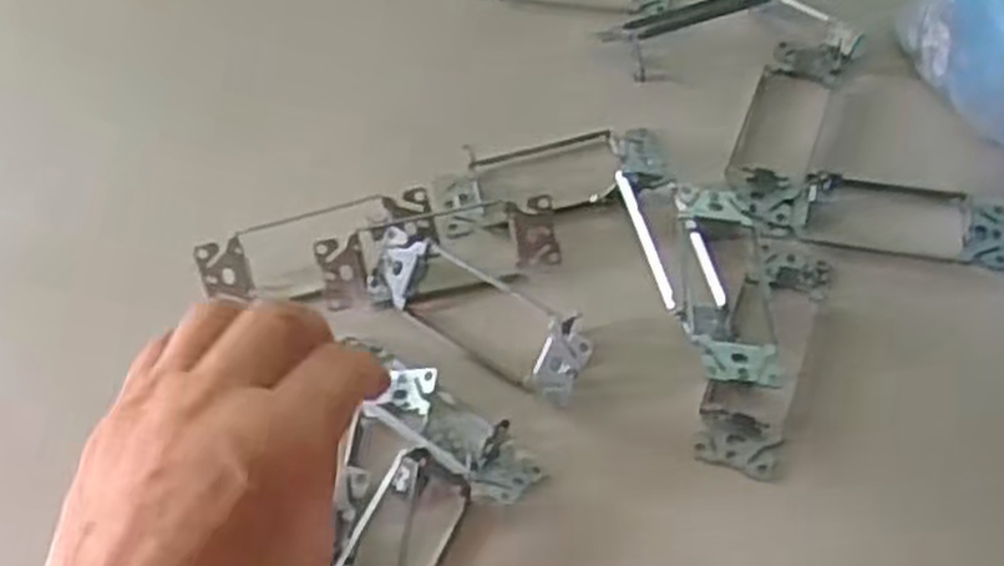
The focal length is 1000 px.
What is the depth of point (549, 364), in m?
0.42
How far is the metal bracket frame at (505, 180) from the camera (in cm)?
46.2
